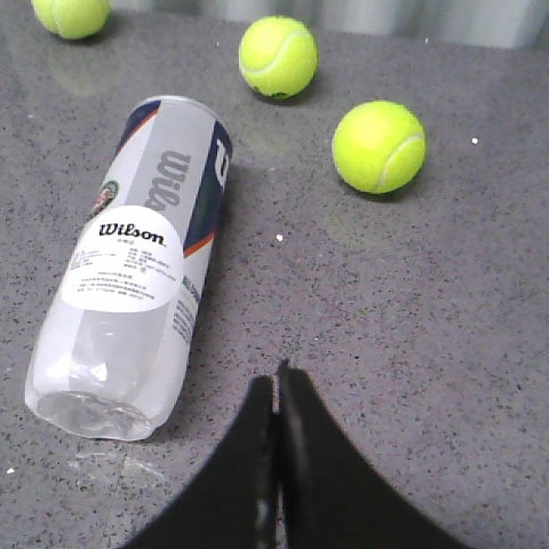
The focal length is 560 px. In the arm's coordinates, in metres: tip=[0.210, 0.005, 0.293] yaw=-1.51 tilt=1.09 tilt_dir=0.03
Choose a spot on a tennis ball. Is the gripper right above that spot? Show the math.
Tennis ball: at (277, 52)
Spot straight below the gripper: below the image
Error right in the image: about 0.011 m
Error up in the image: about 0.378 m
Image right, in the arm's axes = (cos(yaw), sin(yaw)) = (cos(-1.51), sin(-1.51)) = (0.061, -0.998)
Image up, in the arm's axes = (-sin(yaw), cos(yaw)) = (0.998, 0.061)
Move = error right * image right + error up * image up = 0.011 * (0.061, -0.998) + 0.378 * (0.998, 0.061) = (0.378, 0.012) m
New position = tip + move = (0.210, 0.005) + (0.378, 0.012) = (0.588, 0.017) m
Length of the move = sqrt(0.378^2 + 0.012^2) = 0.378 m
Lined up (within 0.02 m)? 0.378 >= 0.02, so no
